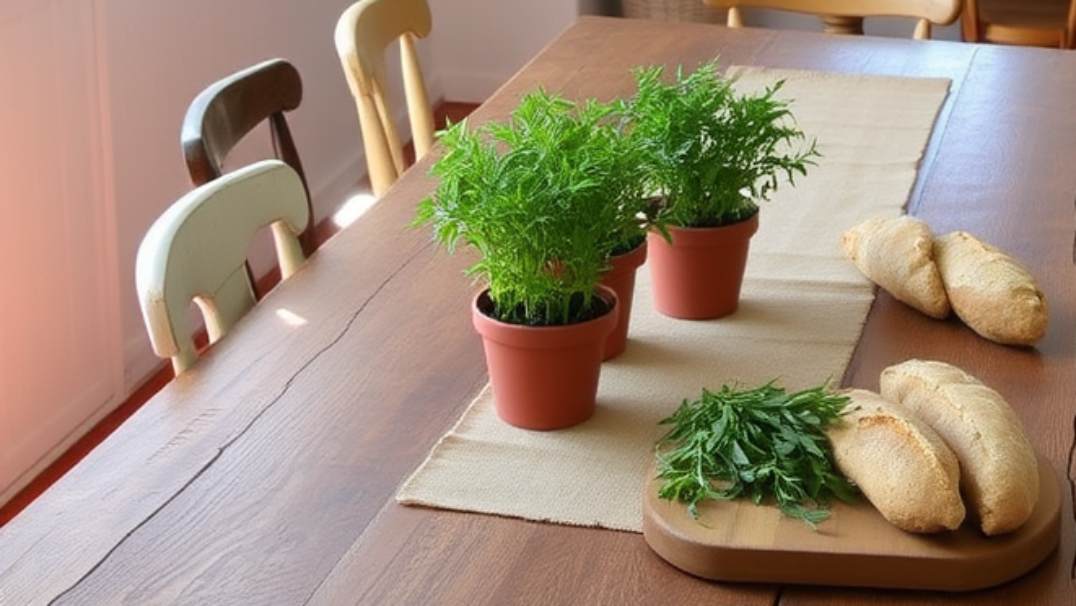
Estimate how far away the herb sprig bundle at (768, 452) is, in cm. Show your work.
Opposite edges: (655, 485), (854, 486)
Physical size: about 16.9 cm
Apparent size = sqrt((854 - 655)^2 + (486 - 485)^2) = 199 px
Focal length: about 1990 px
Depth = focal length * physical size / apparent size = 1990 * 16.9 / 199 = 169.0 cm
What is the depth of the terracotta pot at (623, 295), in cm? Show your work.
Opposite edges: (637, 239), (608, 361)
Physical size: about 12.5 cm
Apparent size = sqrt((637 - 608)^2 + (361 - 239)^2) = 125 px
Depth = focal length * physical size / apparent size = 1990 * 12.5 / 125 = 199.0 cm
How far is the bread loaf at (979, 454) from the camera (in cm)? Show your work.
Opposite edges: (902, 361), (1022, 525)
Physical size: about 16.9 cm
Apparent size = sqrt((1022 - 902)^2 + (525 - 361)^2) = 203 px
Depth = focal length * physical size / apparent size = 1990 * 16.9 / 203 = 165.7 cm
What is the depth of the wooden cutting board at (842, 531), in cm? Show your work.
Opposite edges: (647, 541), (1061, 523)
Physical size: about 33.1 cm
Apparent size = sqrt((1061 - 647)^2 + (541 - 523)^2) = 414 px
Depth = focal length * physical size / apparent size = 1990 * 33.1 / 414 = 159.1 cm
